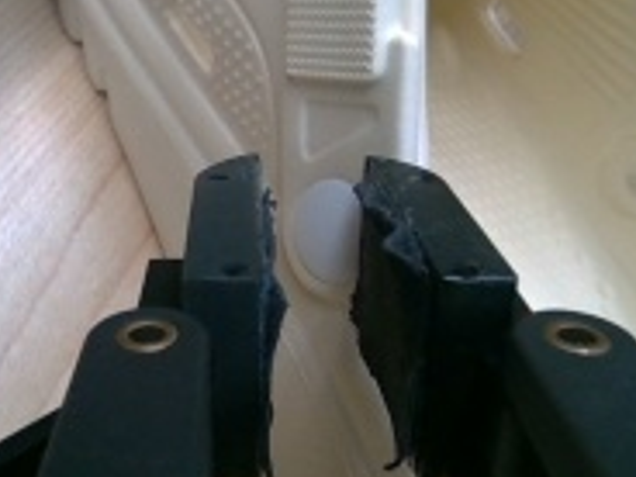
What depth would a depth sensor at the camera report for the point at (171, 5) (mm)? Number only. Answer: 138
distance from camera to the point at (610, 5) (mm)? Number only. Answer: 161
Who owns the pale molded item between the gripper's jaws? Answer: I can't tell from the photo who owns it.
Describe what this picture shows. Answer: A gripper with two worn, ragged-edged jaws is positioned around a round button on a pale molded item that looks like a clog, with a wood-grain surface at the left.
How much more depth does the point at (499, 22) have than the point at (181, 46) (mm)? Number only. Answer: 44
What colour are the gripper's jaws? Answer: Black
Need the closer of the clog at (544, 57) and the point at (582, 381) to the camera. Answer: point at (582, 381)
